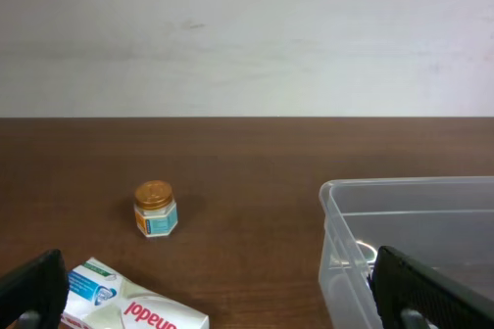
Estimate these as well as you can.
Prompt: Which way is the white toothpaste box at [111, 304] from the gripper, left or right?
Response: left

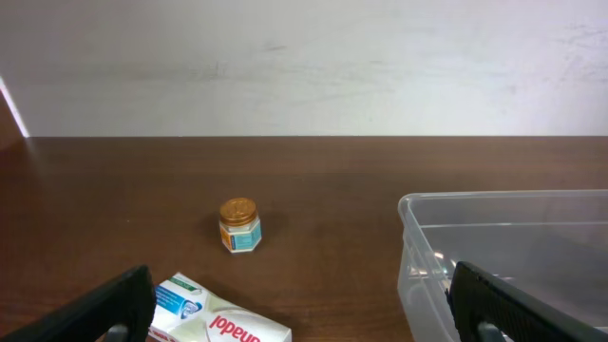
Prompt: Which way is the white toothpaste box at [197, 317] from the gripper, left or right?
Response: left

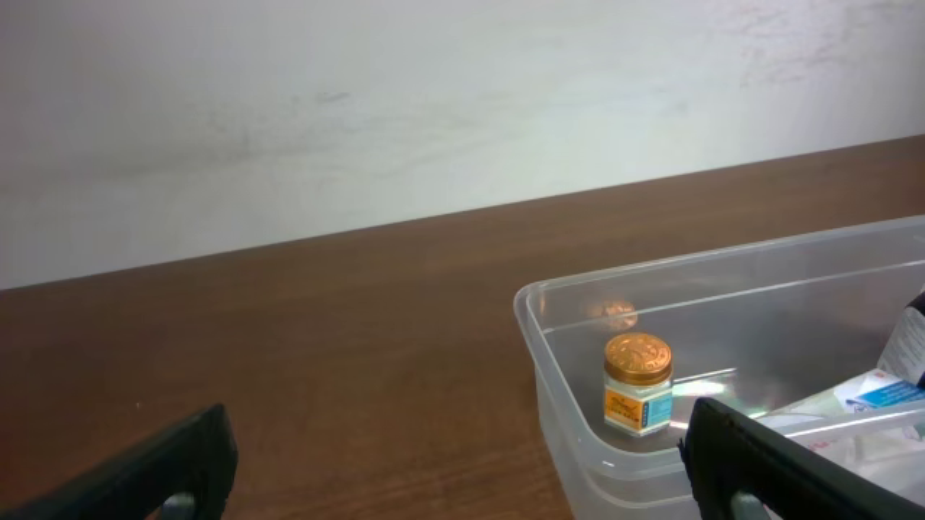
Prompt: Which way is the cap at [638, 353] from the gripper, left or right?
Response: right

